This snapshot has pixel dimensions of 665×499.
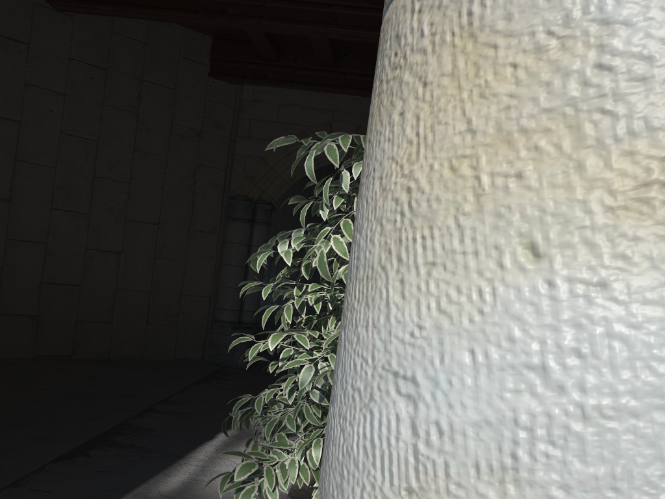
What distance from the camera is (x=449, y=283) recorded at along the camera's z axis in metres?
0.20

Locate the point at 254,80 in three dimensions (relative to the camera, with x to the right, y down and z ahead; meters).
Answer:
(-0.79, -1.98, 5.84)

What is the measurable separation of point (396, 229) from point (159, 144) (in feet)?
19.2

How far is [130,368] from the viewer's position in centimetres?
532

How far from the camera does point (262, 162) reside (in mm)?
5966

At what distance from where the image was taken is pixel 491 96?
0.19m

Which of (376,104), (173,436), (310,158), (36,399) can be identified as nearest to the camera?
(376,104)

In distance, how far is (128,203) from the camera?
18.2 ft

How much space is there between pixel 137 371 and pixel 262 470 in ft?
14.1

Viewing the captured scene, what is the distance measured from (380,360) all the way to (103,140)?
5719 mm

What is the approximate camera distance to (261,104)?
5962mm

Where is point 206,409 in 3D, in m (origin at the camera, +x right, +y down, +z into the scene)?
(-0.95, 1.00, 4.32)

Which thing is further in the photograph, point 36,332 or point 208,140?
point 208,140

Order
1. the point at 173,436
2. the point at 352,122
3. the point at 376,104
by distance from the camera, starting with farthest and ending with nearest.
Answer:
the point at 352,122 > the point at 173,436 > the point at 376,104

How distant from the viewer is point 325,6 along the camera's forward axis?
4.29 m

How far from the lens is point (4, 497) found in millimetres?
2520

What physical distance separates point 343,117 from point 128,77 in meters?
2.11

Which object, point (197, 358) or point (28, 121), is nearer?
point (28, 121)

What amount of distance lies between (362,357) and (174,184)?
5.86 metres

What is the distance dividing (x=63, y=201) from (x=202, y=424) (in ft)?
8.60

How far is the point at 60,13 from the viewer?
505 cm

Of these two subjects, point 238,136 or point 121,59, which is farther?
point 238,136

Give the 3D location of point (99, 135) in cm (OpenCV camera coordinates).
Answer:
(-216, -130, 533)
